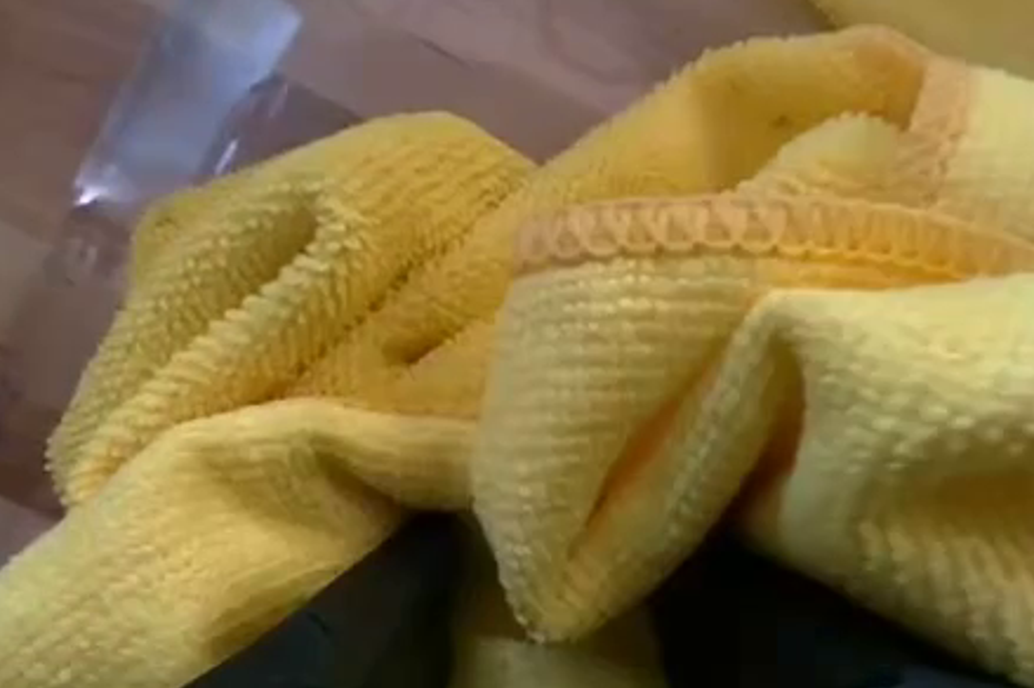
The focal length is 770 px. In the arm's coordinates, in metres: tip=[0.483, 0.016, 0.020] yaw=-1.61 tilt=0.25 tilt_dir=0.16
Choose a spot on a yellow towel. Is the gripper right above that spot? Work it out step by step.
Yellow towel: at (834, 312)
Going straight down, the gripper lands at: (564, 540)
Offset right in the picture ≈ 0.021 m
Offset up in the picture ≈ 0.032 m
Picture right, in the arm's axes = (cos(yaw), sin(yaw)) = (cos(-1.61), sin(-1.61)) = (-0.039, -0.999)
Picture up, in the arm's axes = (-sin(yaw), cos(yaw)) = (0.999, -0.039)
Move = offset right · picture right + offset up · picture up = 0.021 · (-0.039, -0.999) + 0.032 · (0.999, -0.039) = (0.031, -0.022) m
Target = tip + move = (0.483, 0.016) + (0.031, -0.022) = (0.514, -0.006) m
Distance to move = √(0.031² + (-0.022)²) = 0.038 m
Lined up (within 0.02 m)? 0.038 ≥ 0.02, so no
